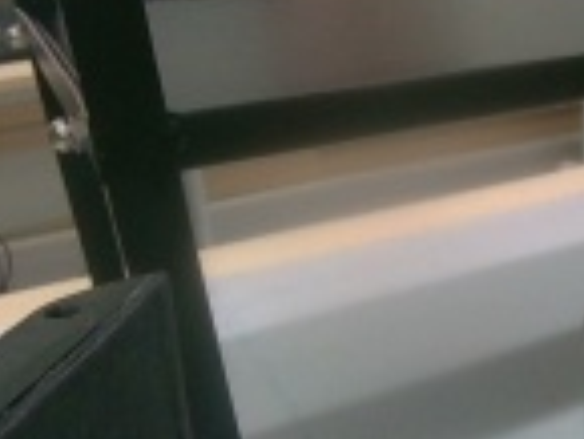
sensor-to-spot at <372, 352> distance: 43.2 cm.
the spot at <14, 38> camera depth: 149.6 cm.
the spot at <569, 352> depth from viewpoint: 40.5 cm.
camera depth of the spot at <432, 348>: 43.0 cm.
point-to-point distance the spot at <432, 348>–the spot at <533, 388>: 6.2 cm.
